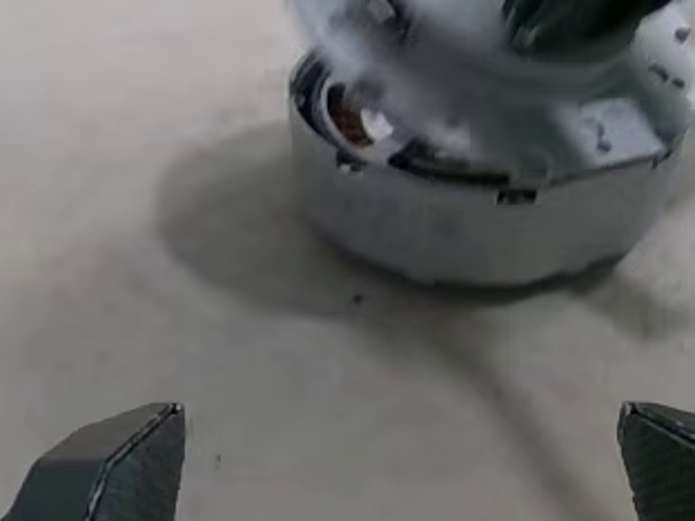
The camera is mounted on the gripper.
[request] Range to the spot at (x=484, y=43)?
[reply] Around 0.169 m.
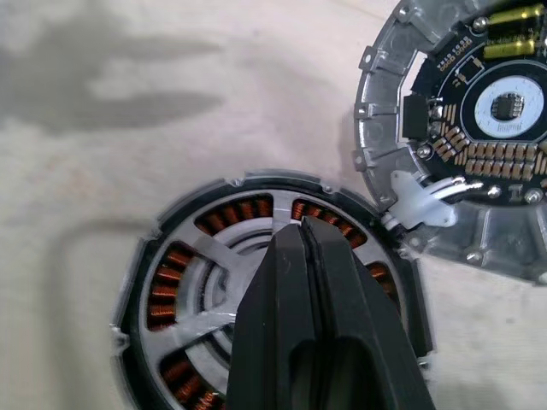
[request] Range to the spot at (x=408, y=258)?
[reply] Around 0.112 m.
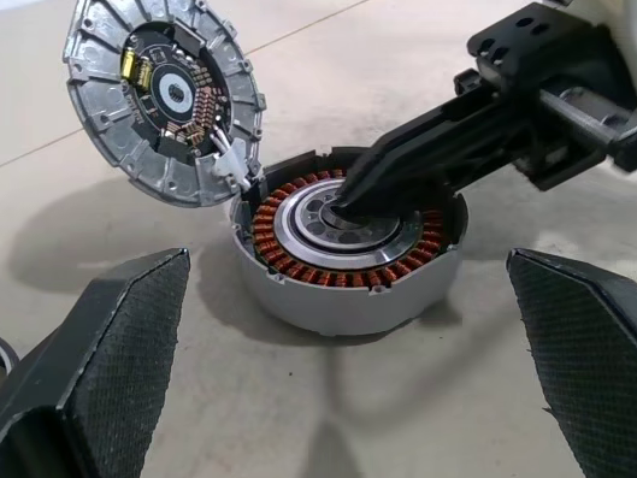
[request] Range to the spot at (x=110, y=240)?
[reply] Around 0.225 m.
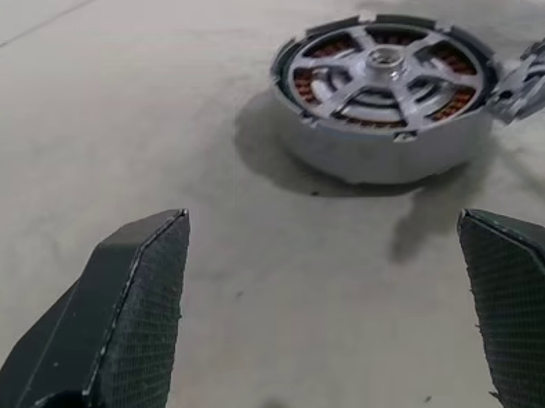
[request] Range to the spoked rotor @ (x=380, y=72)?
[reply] Around 0.214 m.
